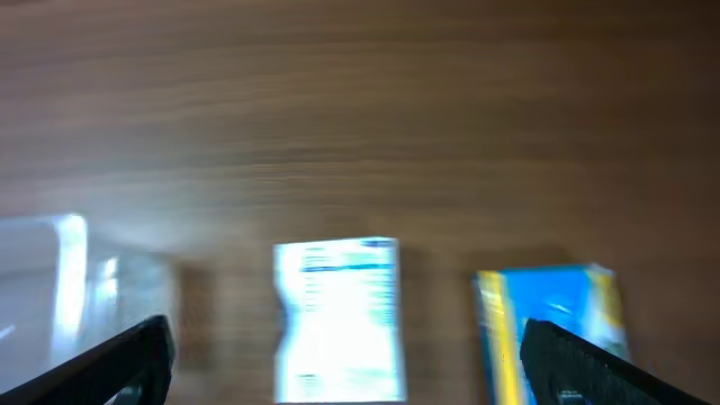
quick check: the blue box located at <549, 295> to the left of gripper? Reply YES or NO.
NO.
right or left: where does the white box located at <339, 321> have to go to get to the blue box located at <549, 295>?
Right.
